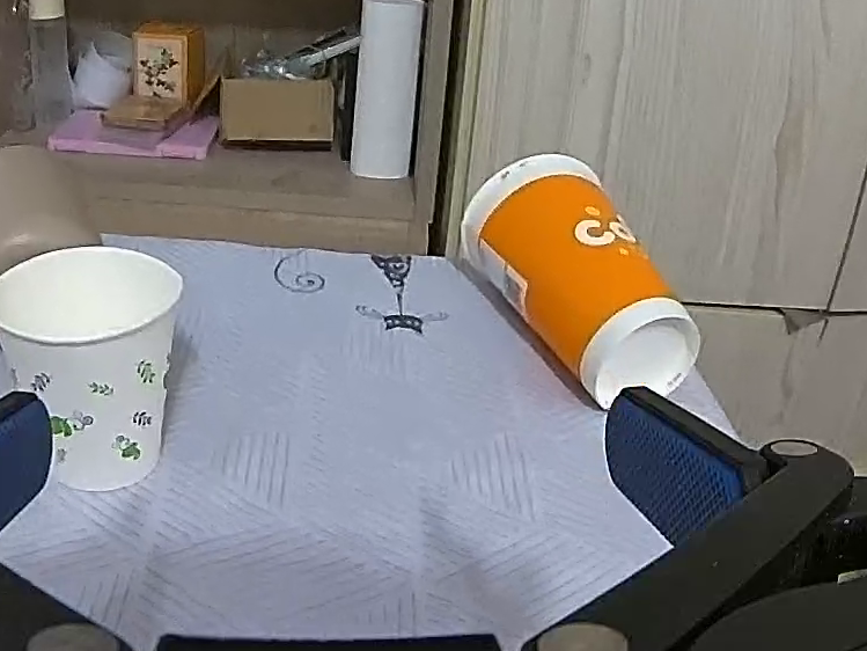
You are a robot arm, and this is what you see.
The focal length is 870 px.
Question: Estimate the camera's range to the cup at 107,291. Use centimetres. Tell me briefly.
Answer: 33.7 cm or so.

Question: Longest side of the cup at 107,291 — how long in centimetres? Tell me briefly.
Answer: Approximately 9.4 cm.

